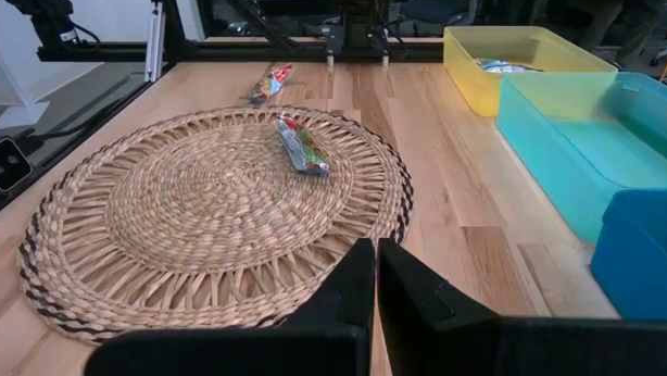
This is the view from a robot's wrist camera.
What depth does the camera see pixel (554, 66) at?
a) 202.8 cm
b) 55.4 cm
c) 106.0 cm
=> b
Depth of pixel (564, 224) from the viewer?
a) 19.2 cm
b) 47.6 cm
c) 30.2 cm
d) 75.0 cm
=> c
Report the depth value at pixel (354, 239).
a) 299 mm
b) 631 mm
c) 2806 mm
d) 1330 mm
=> a
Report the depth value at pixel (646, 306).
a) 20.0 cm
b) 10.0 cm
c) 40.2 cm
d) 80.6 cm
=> a
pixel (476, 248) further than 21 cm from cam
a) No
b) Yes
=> b
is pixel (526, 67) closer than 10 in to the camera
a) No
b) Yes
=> a
